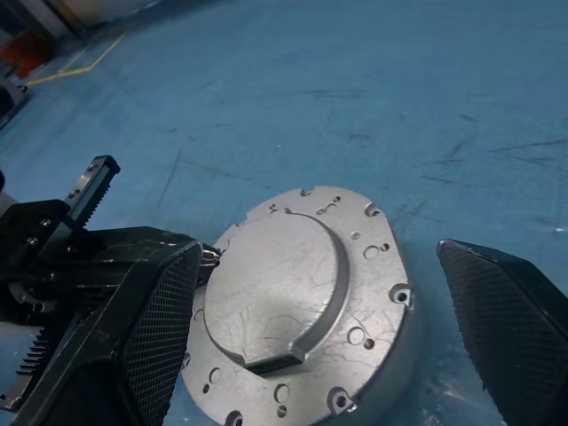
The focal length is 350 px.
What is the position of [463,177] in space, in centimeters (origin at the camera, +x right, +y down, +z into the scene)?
(9.1, -1.8, 17.2)

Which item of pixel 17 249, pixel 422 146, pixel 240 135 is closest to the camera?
pixel 17 249

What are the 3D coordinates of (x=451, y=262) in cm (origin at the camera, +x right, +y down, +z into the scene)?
(4.6, 1.3, 9.2)

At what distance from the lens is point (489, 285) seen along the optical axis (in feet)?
0.253

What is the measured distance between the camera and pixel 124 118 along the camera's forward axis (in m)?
0.409

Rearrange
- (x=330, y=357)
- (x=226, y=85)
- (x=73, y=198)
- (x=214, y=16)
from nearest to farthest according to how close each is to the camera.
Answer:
1. (x=330, y=357)
2. (x=73, y=198)
3. (x=226, y=85)
4. (x=214, y=16)

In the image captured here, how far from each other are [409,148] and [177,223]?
0.160 metres

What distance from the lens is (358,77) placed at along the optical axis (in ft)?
0.842

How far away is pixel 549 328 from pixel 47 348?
184 millimetres

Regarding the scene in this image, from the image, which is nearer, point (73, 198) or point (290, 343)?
point (290, 343)

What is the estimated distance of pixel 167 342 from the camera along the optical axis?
7.7 cm

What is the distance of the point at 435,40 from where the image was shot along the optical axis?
0.244 m

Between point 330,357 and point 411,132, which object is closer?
point 330,357

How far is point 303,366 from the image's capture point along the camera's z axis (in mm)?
110

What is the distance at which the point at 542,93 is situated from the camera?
0.593ft

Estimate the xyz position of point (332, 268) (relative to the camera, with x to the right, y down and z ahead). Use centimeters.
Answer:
(1.8, 1.8, 11.7)

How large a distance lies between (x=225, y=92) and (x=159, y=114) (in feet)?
0.281

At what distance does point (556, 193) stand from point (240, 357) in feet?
0.481

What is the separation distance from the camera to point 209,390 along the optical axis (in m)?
0.120

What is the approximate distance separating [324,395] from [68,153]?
0.436 meters

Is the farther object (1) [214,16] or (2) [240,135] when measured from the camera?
(1) [214,16]

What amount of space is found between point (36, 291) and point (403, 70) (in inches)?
9.79

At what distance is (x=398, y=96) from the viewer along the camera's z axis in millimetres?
227
